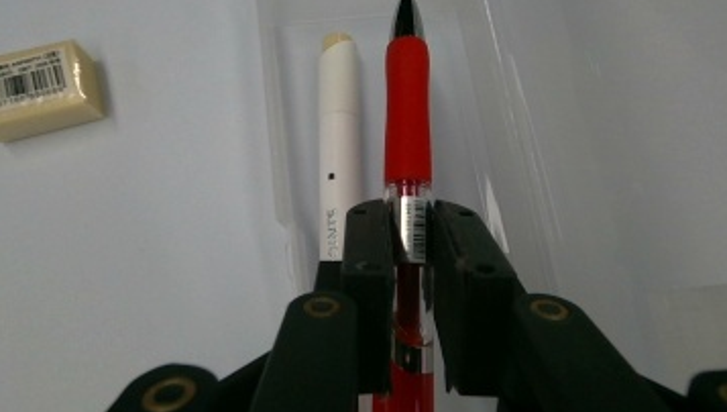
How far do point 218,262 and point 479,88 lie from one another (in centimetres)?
10.4

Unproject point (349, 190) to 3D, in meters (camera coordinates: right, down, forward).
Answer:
(-0.004, -0.004, 0.130)

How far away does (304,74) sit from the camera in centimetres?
15.1

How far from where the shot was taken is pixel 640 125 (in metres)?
0.153

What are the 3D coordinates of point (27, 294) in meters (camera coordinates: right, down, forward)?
(-0.100, 0.026, 0.131)

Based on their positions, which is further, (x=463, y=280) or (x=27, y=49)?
(x=27, y=49)

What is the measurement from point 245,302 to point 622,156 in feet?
0.437

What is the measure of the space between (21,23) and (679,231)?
0.233 metres

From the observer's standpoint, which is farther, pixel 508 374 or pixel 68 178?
pixel 68 178

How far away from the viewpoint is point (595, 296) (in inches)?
5.47

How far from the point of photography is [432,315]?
84 mm

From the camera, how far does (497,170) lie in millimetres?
147

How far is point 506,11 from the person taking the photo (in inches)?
6.33

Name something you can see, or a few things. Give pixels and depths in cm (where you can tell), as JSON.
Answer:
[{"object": "clear plastic case", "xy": [284, 82]}, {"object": "red pen", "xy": [406, 103], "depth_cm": 9.1}]

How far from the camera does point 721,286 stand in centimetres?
14.2

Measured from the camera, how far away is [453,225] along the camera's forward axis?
84 millimetres

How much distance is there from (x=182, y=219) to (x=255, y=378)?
86 mm

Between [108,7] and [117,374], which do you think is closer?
[117,374]
